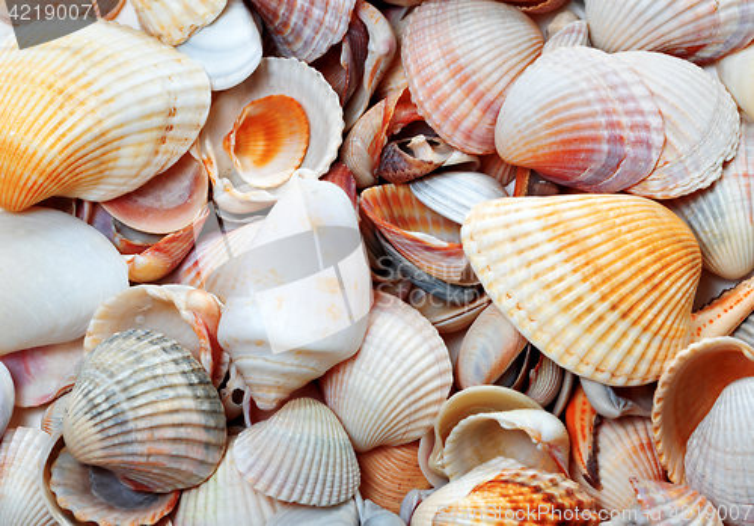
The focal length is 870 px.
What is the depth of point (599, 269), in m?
0.150
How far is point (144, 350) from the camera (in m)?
0.155
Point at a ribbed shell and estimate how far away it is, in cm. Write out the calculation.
Position in the image: (588, 279)
Edge pixels: (468, 222), (688, 324)
Size in pixels = sqrt((688 - 468)^2 + (324 - 222)^2) = 242 px
Real size ≈ 4.2 cm
Distance = focal length * real size / size in pixels = 870 * 4.2 / 242 = 15.1 cm
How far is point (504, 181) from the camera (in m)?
0.175
